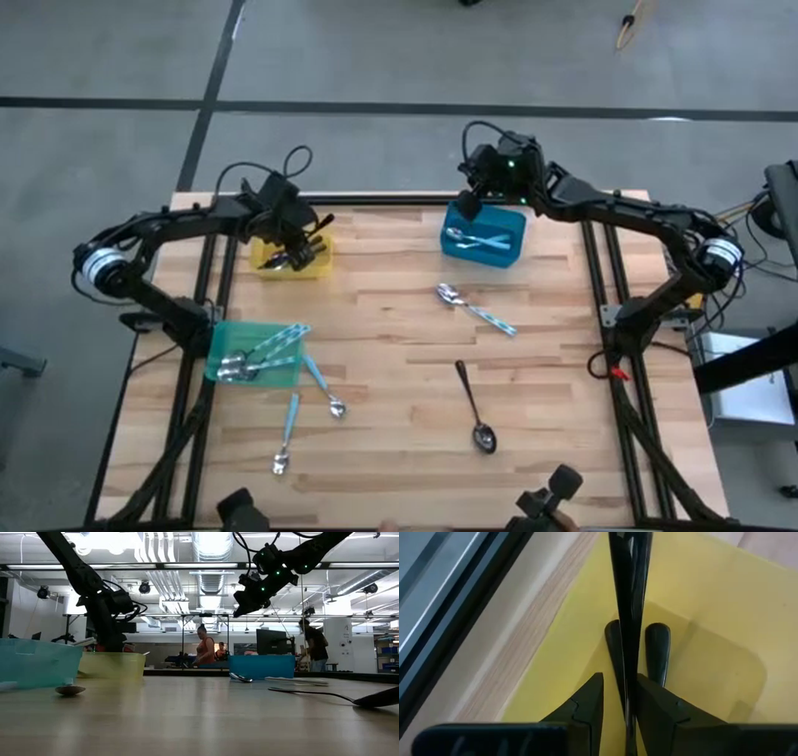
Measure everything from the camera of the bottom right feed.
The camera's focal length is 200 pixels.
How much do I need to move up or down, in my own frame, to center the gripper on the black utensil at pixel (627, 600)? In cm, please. About 4.4 cm up.
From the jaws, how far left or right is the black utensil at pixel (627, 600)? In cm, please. About 0.1 cm to the right.
